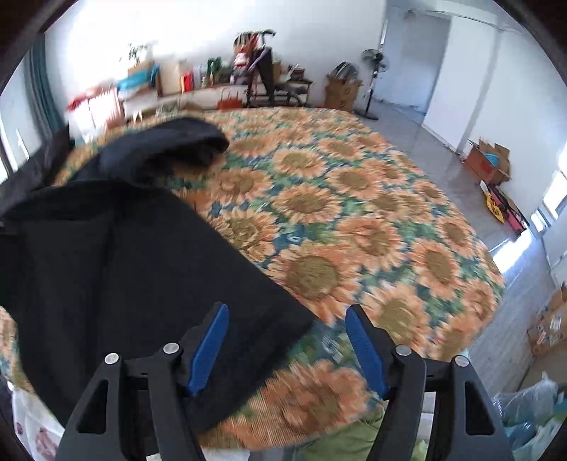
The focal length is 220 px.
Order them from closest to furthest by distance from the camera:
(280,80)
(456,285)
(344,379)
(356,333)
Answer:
1. (356,333)
2. (344,379)
3. (456,285)
4. (280,80)

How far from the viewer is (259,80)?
162.1cm

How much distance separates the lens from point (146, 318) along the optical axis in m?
0.145

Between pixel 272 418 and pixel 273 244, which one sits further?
pixel 273 244

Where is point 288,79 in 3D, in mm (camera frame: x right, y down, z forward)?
(51, -1837, 1884)

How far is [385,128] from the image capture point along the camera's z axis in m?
2.187

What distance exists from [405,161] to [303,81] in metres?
2.319

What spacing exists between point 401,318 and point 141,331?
0.719 feet

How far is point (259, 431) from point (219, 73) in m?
2.521

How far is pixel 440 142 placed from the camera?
231.4 centimetres

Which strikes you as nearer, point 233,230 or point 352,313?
point 352,313

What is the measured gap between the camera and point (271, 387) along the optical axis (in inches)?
5.17

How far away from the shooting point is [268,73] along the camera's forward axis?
1527 mm

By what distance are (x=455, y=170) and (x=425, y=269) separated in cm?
267.6

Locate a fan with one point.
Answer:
(374, 64)

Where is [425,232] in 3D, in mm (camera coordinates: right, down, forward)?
(177, -19, 233)

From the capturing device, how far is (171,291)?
0.536ft

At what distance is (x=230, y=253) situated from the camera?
19.2 centimetres
